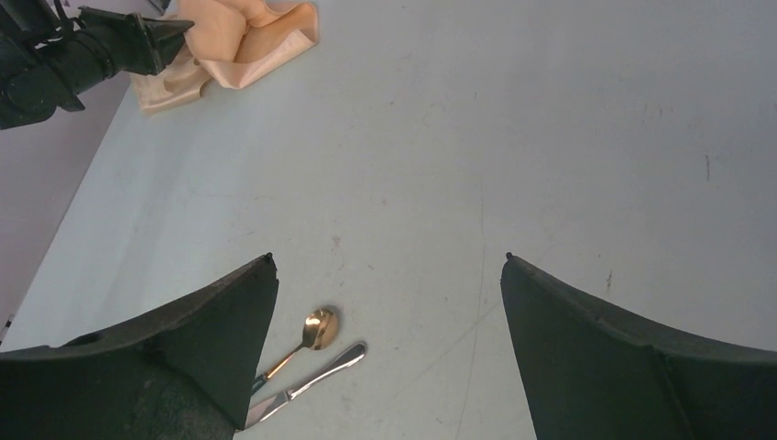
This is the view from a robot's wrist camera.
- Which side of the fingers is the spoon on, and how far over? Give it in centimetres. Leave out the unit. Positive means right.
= -7.0
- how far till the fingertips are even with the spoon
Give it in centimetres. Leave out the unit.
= 9.2
